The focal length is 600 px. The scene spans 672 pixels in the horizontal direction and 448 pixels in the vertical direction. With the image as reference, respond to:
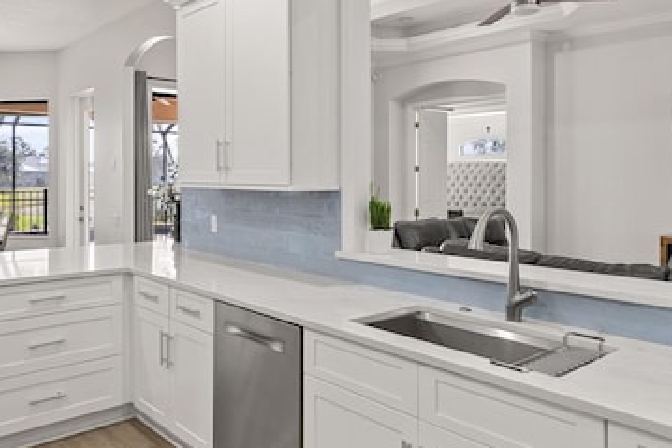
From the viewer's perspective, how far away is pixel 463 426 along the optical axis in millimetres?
1681

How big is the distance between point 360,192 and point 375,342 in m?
1.07

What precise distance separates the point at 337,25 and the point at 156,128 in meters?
5.80

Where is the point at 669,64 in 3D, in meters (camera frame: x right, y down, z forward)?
(2.99, -1.45, 5.60)

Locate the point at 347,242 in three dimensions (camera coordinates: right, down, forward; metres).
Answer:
(0.05, 0.08, 2.85)

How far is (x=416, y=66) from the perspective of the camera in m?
7.22

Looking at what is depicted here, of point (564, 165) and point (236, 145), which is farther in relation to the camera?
point (564, 165)

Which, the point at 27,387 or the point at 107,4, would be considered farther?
the point at 107,4

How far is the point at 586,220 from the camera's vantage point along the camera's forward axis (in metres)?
6.16

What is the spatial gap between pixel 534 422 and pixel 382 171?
20.9ft

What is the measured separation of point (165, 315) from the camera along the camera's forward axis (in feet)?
9.52

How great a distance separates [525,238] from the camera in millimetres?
6320

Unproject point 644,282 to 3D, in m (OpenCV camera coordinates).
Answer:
(1.01, 0.19, 2.09)

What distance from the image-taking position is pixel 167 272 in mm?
3017

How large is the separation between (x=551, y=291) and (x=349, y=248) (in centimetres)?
99

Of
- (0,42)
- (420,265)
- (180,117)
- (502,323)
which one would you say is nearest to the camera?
(502,323)

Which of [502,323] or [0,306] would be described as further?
[0,306]

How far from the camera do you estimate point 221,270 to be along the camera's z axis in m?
3.14

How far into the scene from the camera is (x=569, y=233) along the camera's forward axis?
20.7 feet

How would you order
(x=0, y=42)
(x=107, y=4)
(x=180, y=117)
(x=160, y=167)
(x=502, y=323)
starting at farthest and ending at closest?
1. (x=160, y=167)
2. (x=0, y=42)
3. (x=107, y=4)
4. (x=180, y=117)
5. (x=502, y=323)

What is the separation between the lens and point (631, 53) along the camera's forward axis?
5785mm

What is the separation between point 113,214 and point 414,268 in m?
4.12

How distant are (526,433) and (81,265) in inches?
98.5
